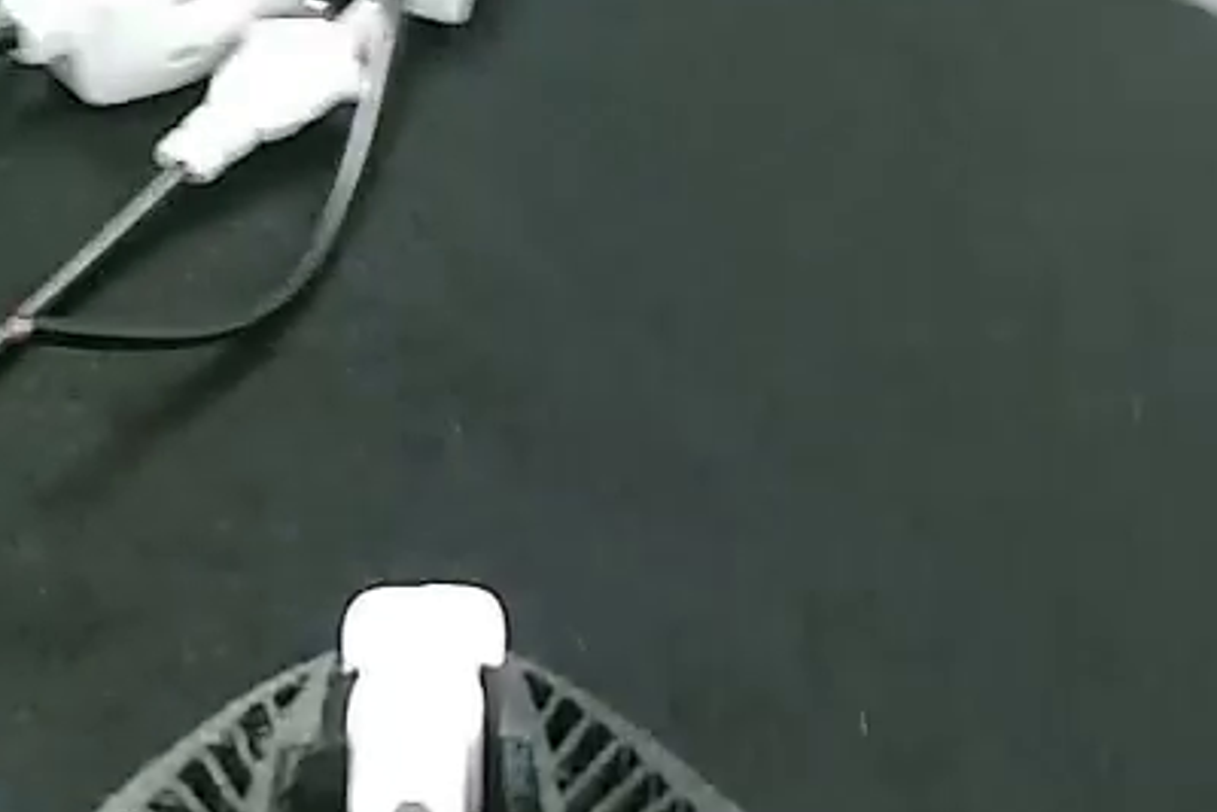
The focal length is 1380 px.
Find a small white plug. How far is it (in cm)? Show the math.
Position in the image: (415, 646)
Endpoints: (348, 740), (482, 740)
Span in pixels = 482 - 348 = 134 px
Real span: about 1.2 cm
Depth = focal length * real span / span in pixels = 1380 * 1.2 / 134 = 12.4 cm
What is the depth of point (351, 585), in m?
0.204
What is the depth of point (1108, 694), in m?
0.229
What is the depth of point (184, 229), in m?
0.236
